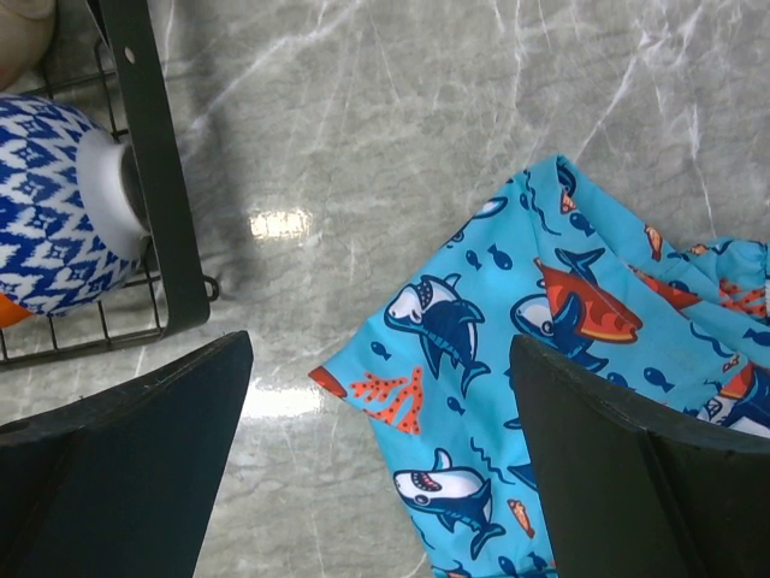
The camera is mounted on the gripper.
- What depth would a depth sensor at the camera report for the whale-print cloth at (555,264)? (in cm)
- 26.1 cm from the camera.
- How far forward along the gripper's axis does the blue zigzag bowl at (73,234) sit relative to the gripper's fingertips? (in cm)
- The blue zigzag bowl is 7.5 cm ahead.
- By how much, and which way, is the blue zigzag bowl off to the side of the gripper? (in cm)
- 14.4 cm to the left.
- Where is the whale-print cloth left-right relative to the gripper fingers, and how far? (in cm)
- It comes to 9.4 cm to the right.
